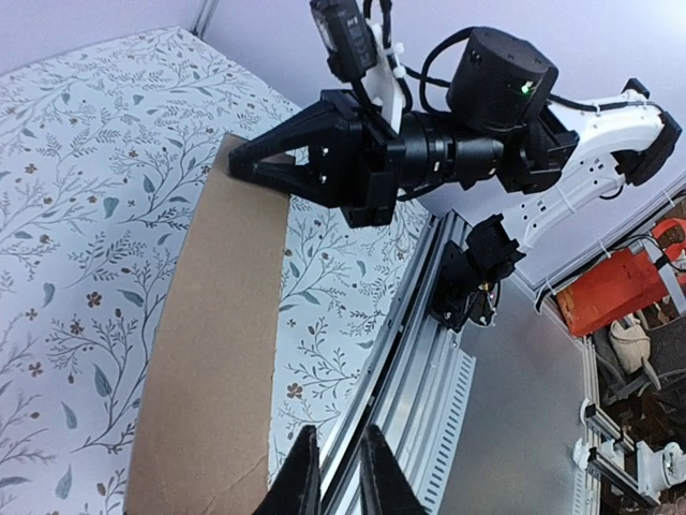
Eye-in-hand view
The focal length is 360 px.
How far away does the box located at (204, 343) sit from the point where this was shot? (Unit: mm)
Around 169 mm

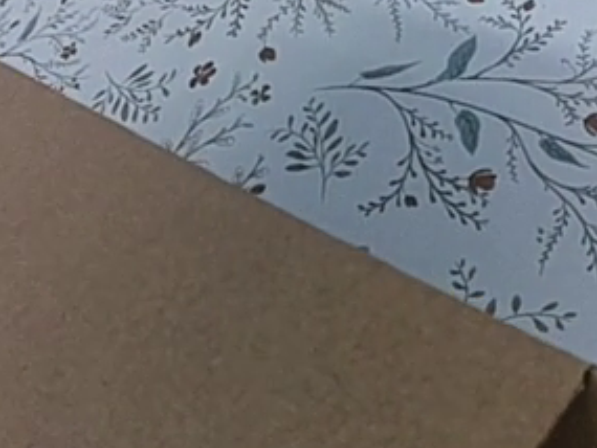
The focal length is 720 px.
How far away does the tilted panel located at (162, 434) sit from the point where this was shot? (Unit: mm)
Around 77 mm

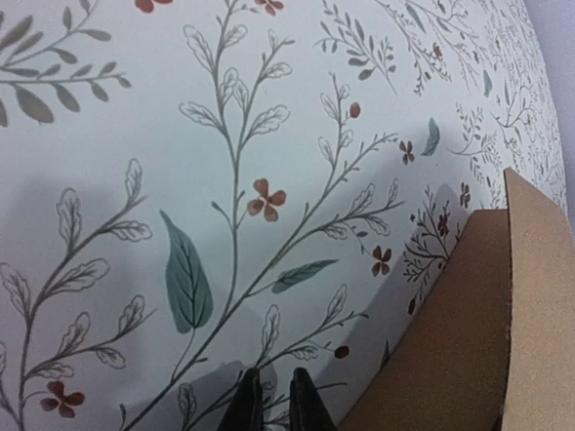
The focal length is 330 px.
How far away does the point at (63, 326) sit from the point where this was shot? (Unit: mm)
Around 70 mm

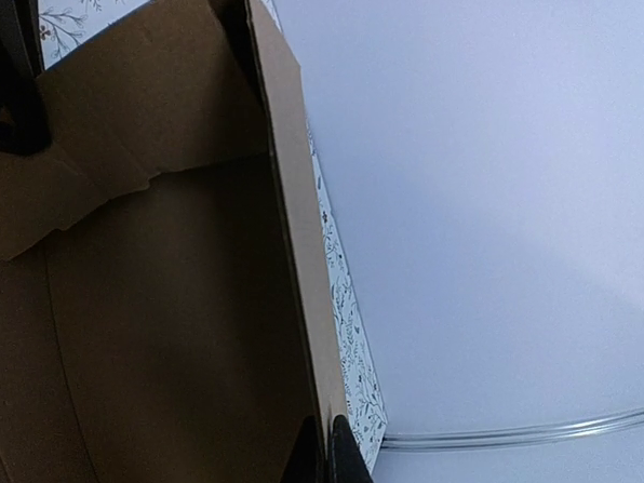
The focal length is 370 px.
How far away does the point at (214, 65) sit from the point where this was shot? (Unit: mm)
Around 105 mm

